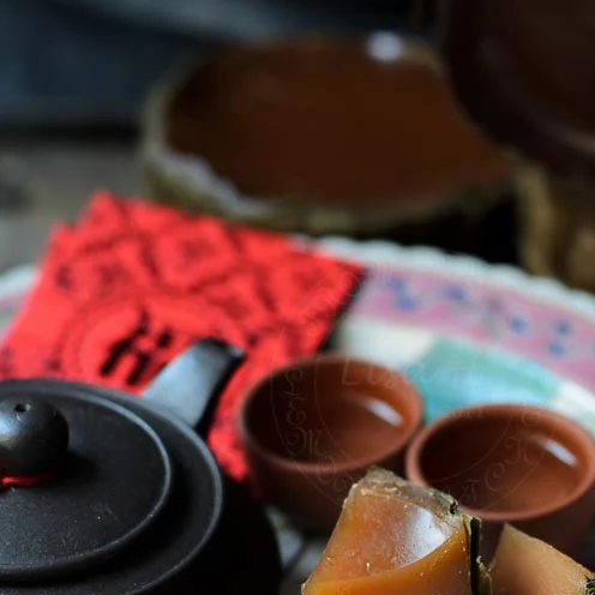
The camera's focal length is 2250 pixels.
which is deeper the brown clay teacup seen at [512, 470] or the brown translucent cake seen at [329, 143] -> the brown translucent cake
